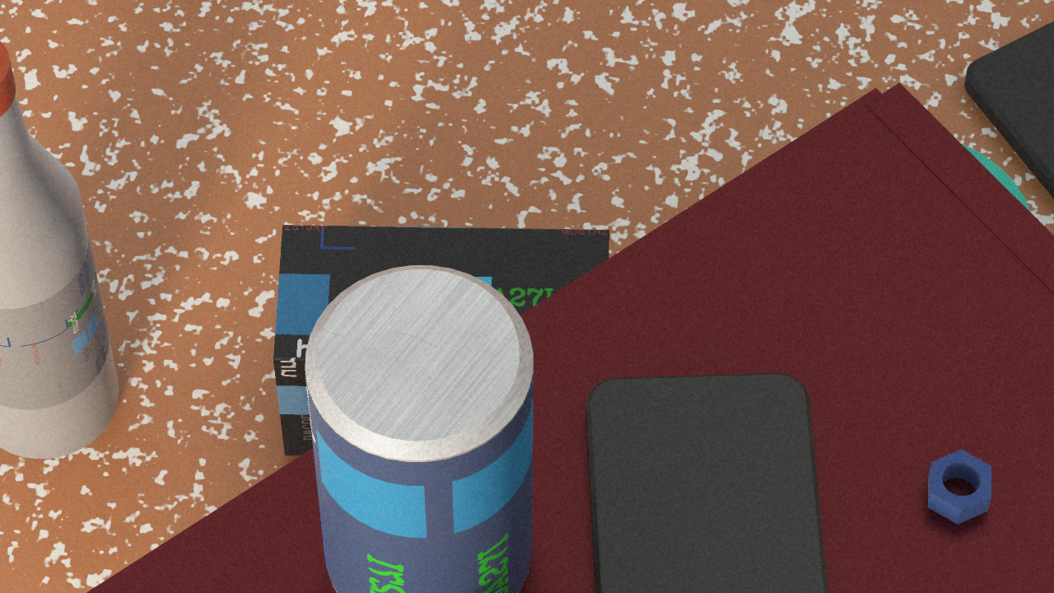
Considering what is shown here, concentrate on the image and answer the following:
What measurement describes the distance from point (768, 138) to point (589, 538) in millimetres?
416

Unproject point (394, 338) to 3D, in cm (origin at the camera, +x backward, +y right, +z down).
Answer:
(-94.3, -3.8, 1.2)

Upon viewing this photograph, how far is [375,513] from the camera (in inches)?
37.73

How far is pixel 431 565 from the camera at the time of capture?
980 mm

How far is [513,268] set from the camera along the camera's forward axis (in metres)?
1.30

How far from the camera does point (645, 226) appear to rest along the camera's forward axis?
140.2cm

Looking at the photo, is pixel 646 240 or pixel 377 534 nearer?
pixel 377 534

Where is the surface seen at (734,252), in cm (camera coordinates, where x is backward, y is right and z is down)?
(-110.5, 7.0, -1.5)

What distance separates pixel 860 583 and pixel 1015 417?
0.267ft

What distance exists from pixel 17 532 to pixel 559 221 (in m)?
0.27

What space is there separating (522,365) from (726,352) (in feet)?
0.52

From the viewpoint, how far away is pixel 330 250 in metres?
1.30

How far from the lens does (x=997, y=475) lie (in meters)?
1.06

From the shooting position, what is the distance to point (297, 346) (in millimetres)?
1279

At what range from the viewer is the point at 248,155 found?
4.663ft

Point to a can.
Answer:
(422,434)

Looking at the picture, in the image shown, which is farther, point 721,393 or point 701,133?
point 701,133

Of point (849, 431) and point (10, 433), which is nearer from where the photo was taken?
point (849, 431)
